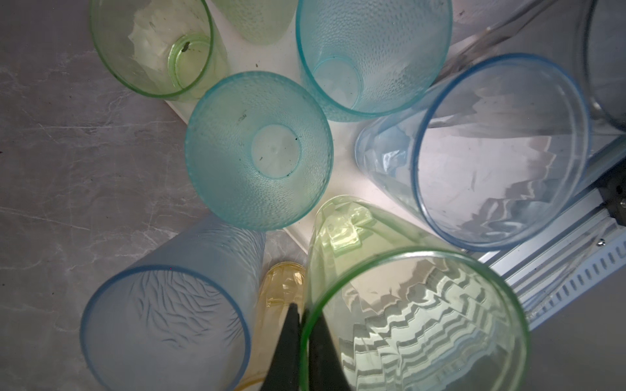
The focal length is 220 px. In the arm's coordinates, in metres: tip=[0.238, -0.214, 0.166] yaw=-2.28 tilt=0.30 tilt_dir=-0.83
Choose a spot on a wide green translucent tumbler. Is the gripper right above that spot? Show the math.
Wide green translucent tumbler: pixel (187, 57)
Where the gripper would land: (297, 215)
Offset right in the image ≈ -0.102 m
Offset up in the image ≈ 0.147 m
Image right, in the arm's axes = (cos(yaw), sin(yaw)) = (cos(-2.28), sin(-2.28)) = (-0.651, -0.759)
Image up, in the arm's axes = (-sin(yaw), cos(yaw)) = (0.759, -0.651)
Move = offset right × image right + offset up × image up = -0.102 × (-0.651, -0.759) + 0.147 × (0.759, -0.651) = (0.178, -0.018) m
New position = tip + move = (0.238, -0.214) + (0.178, -0.018) = (0.416, -0.232) m
Distance to move = √(0.178² + (-0.018)²) = 0.179 m
Lined up (within 0.02 m)? 0.179 ≥ 0.02, so no
